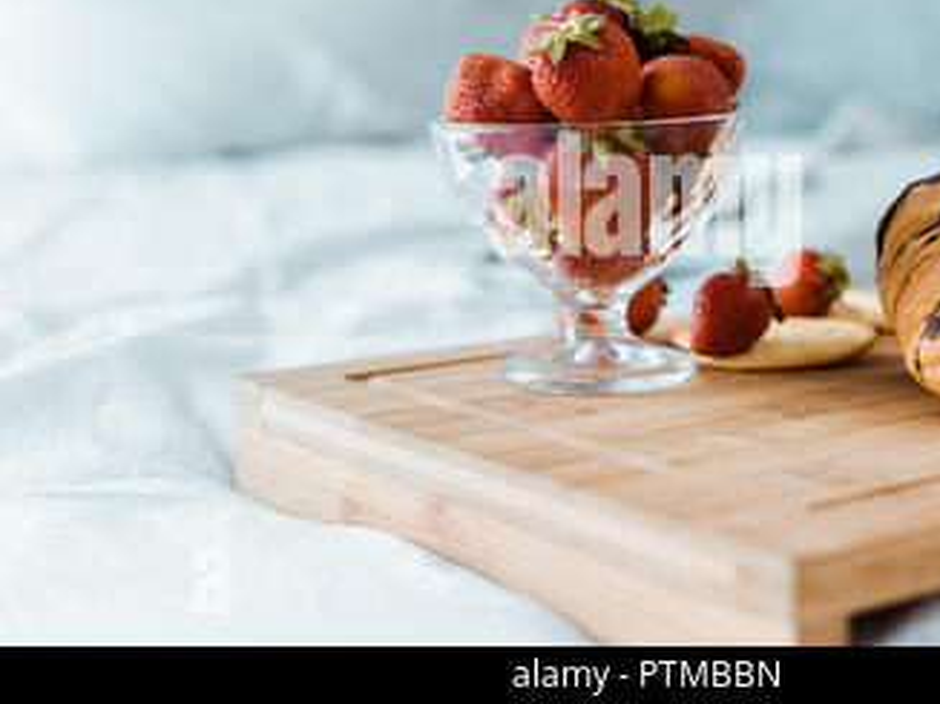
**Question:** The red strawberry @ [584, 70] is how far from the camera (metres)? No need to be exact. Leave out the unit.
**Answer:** 0.74

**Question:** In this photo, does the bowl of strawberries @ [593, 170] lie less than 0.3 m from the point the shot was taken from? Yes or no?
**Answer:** no

